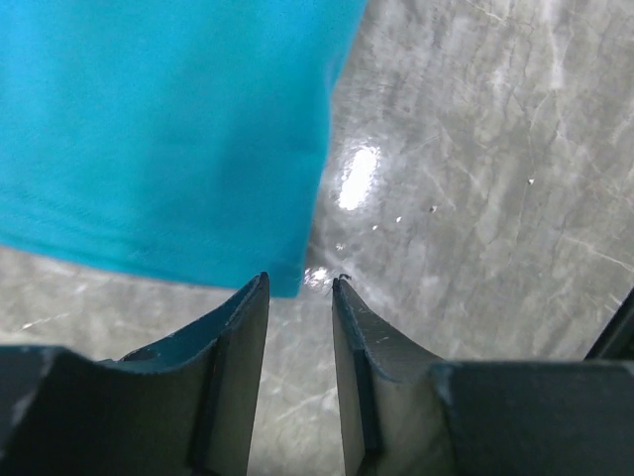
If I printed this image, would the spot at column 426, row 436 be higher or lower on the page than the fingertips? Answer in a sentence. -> The spot at column 426, row 436 is lower in the image.
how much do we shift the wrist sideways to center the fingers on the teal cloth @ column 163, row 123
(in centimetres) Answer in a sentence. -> The arm's lateral step to align the jaws with the teal cloth @ column 163, row 123 is 5.0cm left.
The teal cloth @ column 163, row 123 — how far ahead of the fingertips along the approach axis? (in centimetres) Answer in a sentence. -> For the fingertips to be even with the teal cloth @ column 163, row 123, the arm must advance 4.1cm.
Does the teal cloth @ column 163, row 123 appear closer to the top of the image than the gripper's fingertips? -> Yes.
